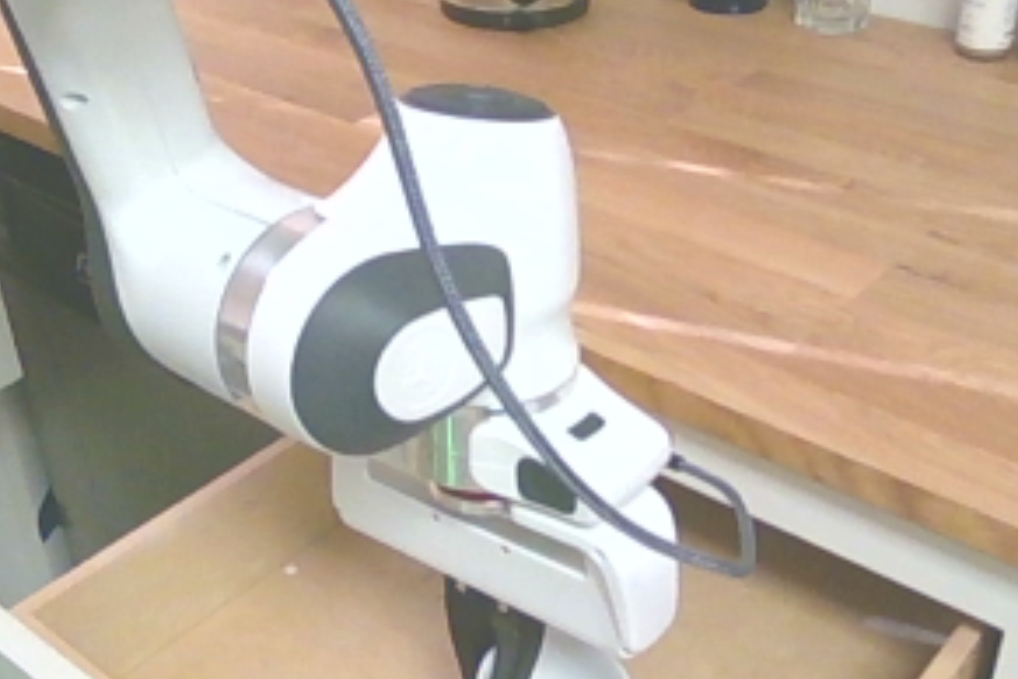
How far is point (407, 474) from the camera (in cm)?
68.9
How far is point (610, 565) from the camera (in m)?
0.609
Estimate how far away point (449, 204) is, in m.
0.545
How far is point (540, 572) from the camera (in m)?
0.650
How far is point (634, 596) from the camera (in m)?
0.612
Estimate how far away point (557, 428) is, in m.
0.613
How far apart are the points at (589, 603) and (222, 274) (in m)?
0.234
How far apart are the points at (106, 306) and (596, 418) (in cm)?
22.3
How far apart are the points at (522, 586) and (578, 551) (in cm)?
4.5
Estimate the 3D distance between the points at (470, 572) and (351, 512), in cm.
8.2
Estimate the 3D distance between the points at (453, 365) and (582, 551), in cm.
13.7
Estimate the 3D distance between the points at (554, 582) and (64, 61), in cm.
31.9
